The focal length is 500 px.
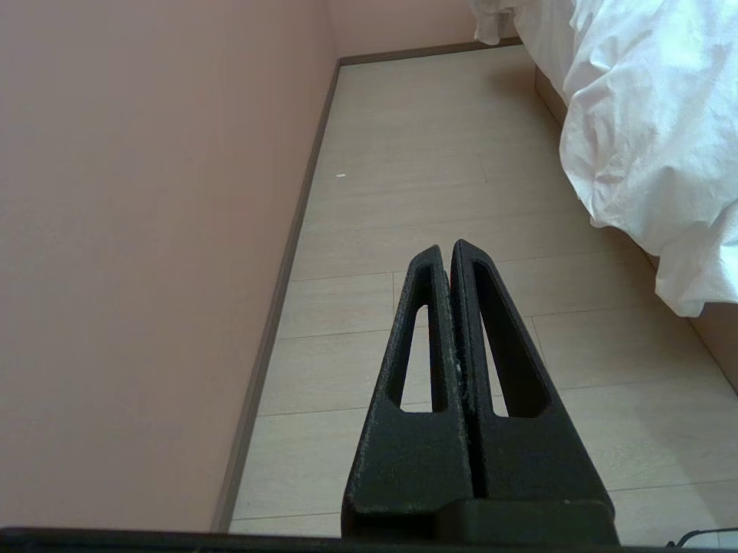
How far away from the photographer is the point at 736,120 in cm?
43.9

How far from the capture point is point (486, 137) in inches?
67.48

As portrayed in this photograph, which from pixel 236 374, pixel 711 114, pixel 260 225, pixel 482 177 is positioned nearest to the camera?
pixel 711 114

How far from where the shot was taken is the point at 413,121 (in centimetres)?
190.4

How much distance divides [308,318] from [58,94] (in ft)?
2.307

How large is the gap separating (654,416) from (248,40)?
3.833 feet

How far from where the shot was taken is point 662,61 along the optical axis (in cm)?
50.2

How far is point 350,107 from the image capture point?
2.096 m

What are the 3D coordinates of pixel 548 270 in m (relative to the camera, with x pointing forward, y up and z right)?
(1.144, 0.014, 0.429)

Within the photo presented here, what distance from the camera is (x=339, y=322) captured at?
1125mm

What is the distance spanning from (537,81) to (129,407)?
6.155ft

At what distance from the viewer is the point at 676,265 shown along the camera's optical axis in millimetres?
550

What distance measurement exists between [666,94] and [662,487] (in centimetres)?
58.7

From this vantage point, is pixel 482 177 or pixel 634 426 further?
pixel 482 177

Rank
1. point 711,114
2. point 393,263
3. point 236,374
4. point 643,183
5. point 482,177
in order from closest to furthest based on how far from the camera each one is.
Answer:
point 711,114 → point 643,183 → point 236,374 → point 393,263 → point 482,177

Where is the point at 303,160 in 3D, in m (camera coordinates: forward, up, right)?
(1.579, 0.365, -0.199)

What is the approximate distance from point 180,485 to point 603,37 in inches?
33.45

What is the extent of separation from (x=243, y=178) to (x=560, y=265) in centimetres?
74.4

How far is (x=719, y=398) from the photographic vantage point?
818 mm

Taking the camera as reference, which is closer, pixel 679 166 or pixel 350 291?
pixel 679 166

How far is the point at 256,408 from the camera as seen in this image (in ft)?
3.198

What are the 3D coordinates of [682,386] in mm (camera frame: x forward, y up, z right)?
(850, -201, 571)

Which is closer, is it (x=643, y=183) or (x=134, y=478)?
(x=643, y=183)
